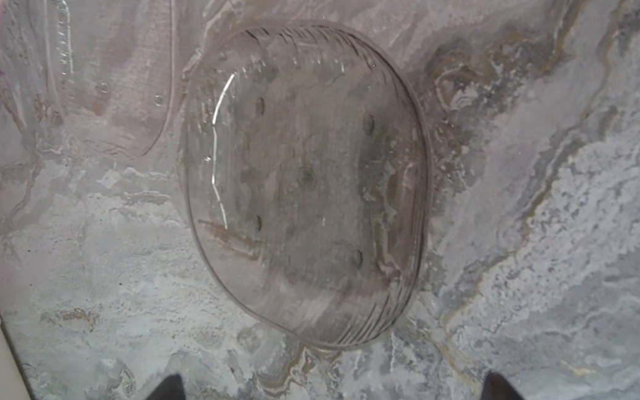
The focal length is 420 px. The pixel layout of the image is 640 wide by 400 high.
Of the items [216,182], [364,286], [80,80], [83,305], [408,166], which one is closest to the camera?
[408,166]

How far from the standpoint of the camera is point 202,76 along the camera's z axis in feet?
0.808

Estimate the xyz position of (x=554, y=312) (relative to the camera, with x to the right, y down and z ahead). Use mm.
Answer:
(92, 40, 166)

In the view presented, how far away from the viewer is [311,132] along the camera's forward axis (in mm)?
211

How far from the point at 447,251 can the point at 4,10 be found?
42.7 centimetres

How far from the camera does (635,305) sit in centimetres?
15.0

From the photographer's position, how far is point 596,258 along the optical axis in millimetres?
154

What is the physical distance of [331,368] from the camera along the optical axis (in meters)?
0.238

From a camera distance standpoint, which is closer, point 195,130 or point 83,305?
point 195,130

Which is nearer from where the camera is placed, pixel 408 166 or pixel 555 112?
pixel 555 112

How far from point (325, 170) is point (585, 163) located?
112 mm

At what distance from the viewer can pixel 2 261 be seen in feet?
1.578

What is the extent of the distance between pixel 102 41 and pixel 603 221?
0.318m

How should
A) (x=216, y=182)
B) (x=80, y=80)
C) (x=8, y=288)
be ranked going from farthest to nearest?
(x=8, y=288) > (x=80, y=80) > (x=216, y=182)

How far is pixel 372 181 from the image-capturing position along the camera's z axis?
198 mm

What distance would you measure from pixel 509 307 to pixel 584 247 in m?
0.037

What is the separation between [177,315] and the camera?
12.25 inches

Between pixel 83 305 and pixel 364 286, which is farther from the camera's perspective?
pixel 83 305

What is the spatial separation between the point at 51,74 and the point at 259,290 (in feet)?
0.835

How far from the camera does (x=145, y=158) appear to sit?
0.966 ft

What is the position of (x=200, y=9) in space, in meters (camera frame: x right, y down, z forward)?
(-0.070, -0.104, 0.237)

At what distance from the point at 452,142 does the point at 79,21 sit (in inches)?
11.37

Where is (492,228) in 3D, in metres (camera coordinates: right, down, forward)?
(0.071, 0.010, 0.172)
